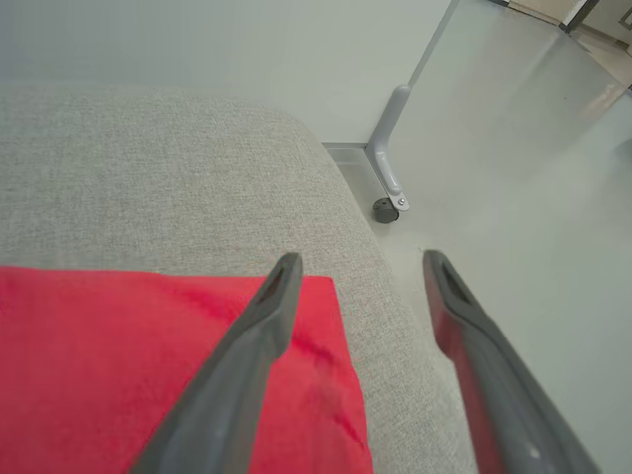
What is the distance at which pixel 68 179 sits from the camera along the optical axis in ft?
0.662

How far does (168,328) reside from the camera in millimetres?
143

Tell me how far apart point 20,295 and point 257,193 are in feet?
0.454

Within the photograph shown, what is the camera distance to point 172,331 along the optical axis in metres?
0.142

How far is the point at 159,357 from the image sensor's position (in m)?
0.135

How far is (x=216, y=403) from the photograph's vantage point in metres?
0.063

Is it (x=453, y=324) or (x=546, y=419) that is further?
(x=453, y=324)

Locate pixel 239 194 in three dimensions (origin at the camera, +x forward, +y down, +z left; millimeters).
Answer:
(234, -29, 52)

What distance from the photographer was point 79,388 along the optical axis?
12.2 centimetres

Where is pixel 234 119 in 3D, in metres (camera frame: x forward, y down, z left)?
(0.285, -0.100, 0.069)

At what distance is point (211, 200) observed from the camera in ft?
0.734

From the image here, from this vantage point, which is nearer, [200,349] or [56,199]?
[200,349]

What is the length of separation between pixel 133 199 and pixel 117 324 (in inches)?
3.69

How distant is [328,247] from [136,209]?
0.120m

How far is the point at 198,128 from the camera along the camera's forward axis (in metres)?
0.263

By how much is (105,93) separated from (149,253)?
152 millimetres

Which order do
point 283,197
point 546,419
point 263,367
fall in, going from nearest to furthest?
1. point 546,419
2. point 263,367
3. point 283,197
